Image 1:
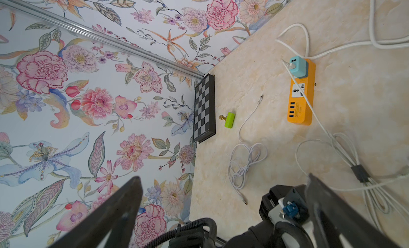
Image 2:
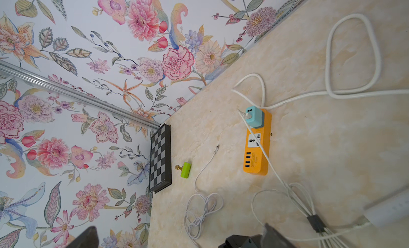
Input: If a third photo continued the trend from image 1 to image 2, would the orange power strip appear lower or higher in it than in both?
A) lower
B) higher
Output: A
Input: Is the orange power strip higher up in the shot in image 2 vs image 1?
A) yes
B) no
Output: B
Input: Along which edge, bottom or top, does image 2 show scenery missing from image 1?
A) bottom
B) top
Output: B
